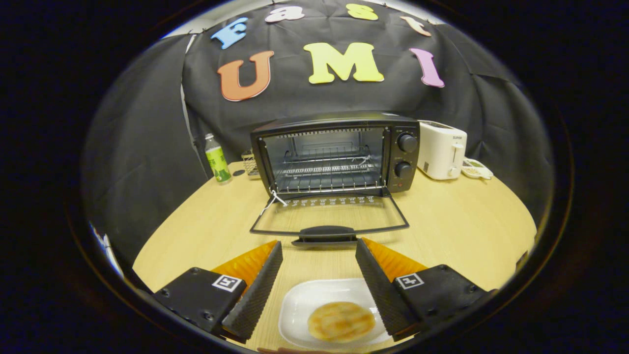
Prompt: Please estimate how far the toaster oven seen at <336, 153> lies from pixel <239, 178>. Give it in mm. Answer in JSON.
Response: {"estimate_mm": 371}

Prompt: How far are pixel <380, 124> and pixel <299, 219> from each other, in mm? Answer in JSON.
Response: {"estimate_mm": 258}

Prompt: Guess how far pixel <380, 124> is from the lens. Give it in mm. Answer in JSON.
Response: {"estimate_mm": 250}

